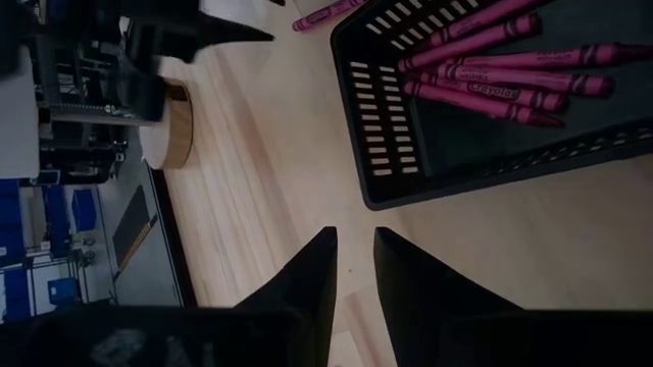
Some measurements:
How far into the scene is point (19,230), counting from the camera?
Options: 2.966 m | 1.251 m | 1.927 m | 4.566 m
4.566 m
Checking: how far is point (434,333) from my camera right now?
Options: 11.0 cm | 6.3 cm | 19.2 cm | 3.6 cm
6.3 cm
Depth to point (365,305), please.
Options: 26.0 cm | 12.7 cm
26.0 cm
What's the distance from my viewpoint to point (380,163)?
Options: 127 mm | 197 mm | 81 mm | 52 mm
197 mm
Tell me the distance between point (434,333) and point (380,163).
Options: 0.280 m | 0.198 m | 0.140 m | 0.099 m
0.140 m
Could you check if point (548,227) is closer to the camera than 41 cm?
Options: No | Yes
Yes
